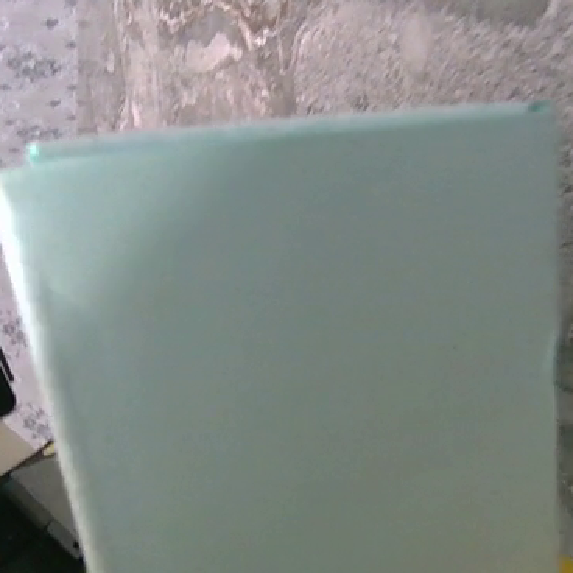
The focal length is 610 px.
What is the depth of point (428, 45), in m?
0.132
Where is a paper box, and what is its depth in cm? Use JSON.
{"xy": [298, 418], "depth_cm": 5.4}
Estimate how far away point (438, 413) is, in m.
0.055
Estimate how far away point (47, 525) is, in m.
0.207
